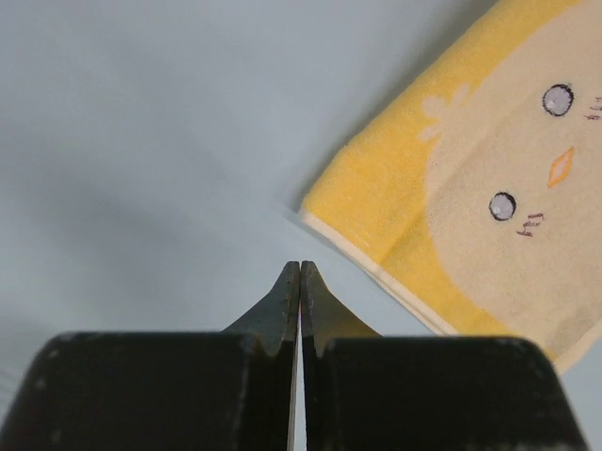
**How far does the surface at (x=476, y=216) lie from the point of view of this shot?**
252 millimeters

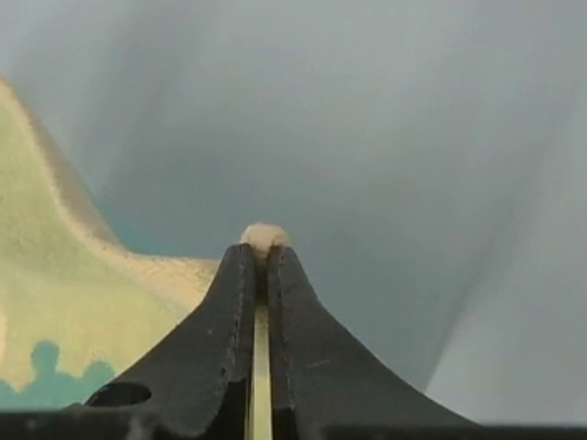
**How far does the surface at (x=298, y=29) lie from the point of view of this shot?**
446 millimeters

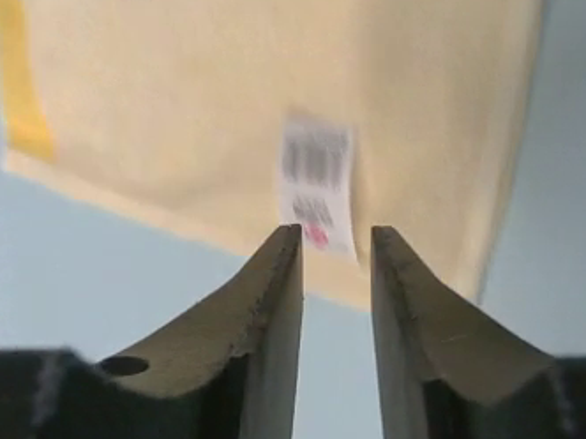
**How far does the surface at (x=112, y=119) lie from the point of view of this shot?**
291 millimeters

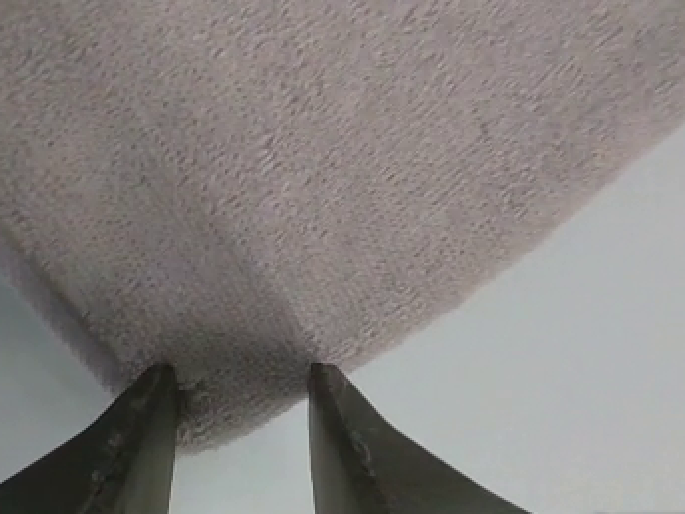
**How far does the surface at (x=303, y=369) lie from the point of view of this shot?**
159 millimeters

